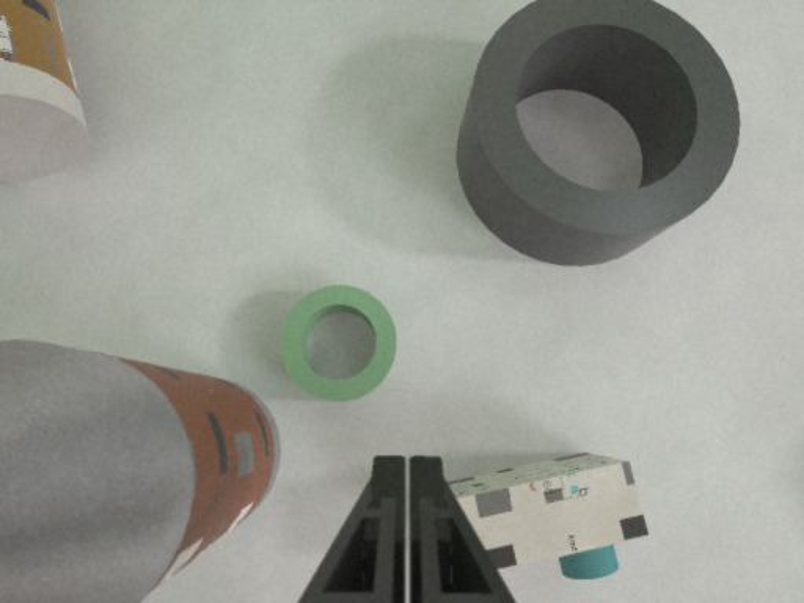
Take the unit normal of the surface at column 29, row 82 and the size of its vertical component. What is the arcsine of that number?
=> 38°
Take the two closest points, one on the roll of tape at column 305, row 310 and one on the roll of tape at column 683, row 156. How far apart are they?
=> 65 millimeters
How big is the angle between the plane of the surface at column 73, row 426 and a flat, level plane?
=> 62°
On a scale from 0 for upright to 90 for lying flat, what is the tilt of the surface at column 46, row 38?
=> 16°
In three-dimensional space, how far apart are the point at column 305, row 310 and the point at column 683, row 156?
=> 170 millimeters
